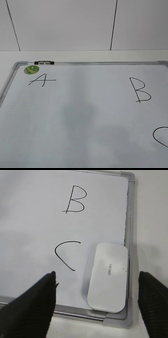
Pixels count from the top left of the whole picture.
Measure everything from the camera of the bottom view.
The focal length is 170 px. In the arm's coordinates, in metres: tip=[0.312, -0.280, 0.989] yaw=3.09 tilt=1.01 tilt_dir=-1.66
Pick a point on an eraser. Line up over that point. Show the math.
Eraser: at (108, 276)
Spot straight below the gripper: (88, 327)
Gap right in the image ≈ 0.032 m
Gap up in the image ≈ 0.072 m
Image right, in the arm's axes = (cos(yaw), sin(yaw)) = (cos(3.09), sin(3.09)) = (-0.999, 0.052)
Image up, in the arm's axes = (-sin(yaw), cos(yaw)) = (-0.052, -0.999)
Move = gap right × image right + gap up × image up = 0.032 × (-0.999, 0.052) + 0.072 × (-0.052, -0.999) = (-0.036, -0.070) m
New position = tip + move = (0.312, -0.280) + (-0.036, -0.070) = (0.276, -0.350) m
Length of the move = √((-0.036)² + (-0.070)²) = 0.079 m
Lined up before moving (within 0.02 m)? 0.079 ≥ 0.02, so no
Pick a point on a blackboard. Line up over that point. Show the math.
Blackboard: at (20, 222)
Spot straight below the gripper: (88, 327)
Gap right in the image ≈ -0.156 m
Gap up in the image ≈ 0.223 m
Image right, in the arm's axes = (cos(yaw), sin(yaw)) = (cos(3.09), sin(3.09)) = (-0.999, 0.052)
Image up, in the arm's axes = (-sin(yaw), cos(yaw)) = (-0.052, -0.999)
Move = gap right × image right + gap up × image up = -0.156 × (-0.999, 0.052) + 0.223 × (-0.052, -0.999) = (0.144, -0.231) m
New position = tip + move = (0.312, -0.280) + (0.144, -0.231) = (0.456, -0.511) m
Length of the move = √(0.144² + (-0.231)²) = 0.272 m
Lined up before moving (within 0.02 m)? 0.272 ≥ 0.02, so no
